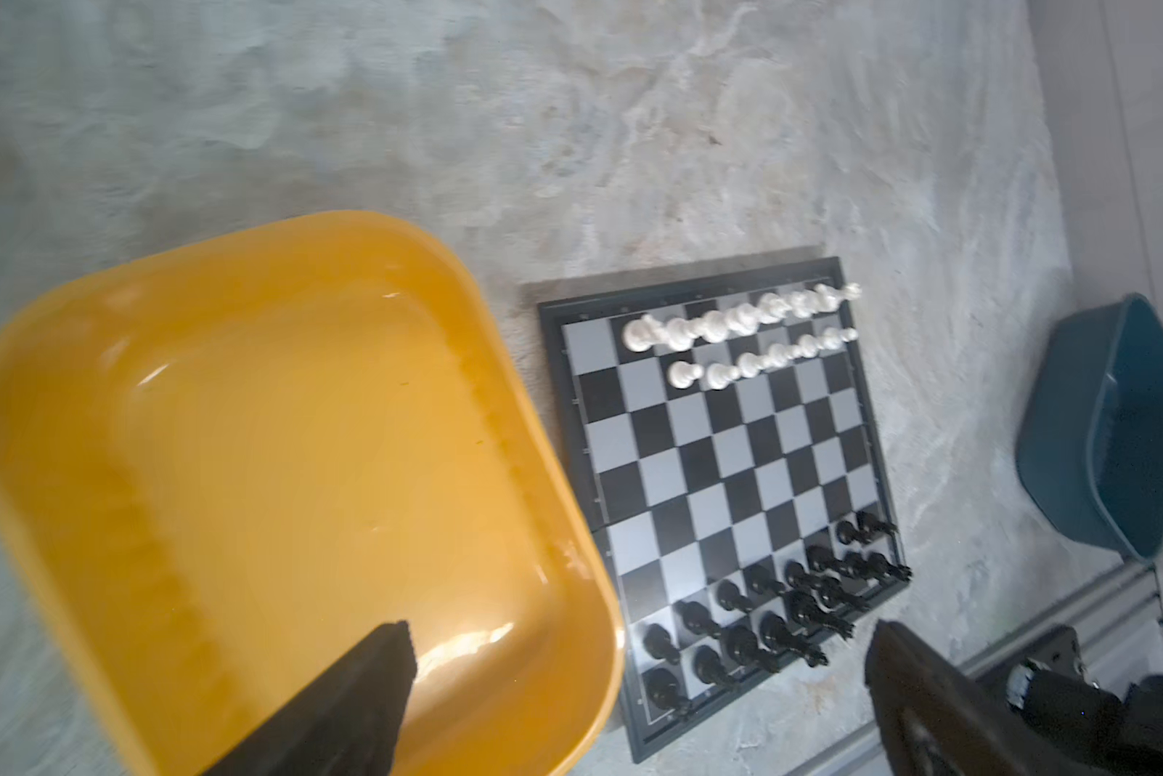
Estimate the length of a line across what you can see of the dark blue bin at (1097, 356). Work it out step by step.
True span ≈ 24.4 cm
Edges: (1079, 541), (1131, 294)
Span in pixels = √((1131 − 1079)² + (541 − 294)²) = 252 px
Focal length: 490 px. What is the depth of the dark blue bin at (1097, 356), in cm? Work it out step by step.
Depth = focal length × true span ÷ span in pixels = 490 × 24.4 ÷ 252 = 47.4 cm
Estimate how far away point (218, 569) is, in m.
0.22
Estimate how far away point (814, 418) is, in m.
0.36
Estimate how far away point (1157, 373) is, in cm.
55.3
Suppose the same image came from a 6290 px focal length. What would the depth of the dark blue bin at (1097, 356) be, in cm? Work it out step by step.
Depth = focal length × true span ÷ span in pixels = 6290 × 24.4 ÷ 252 = 609.0 cm
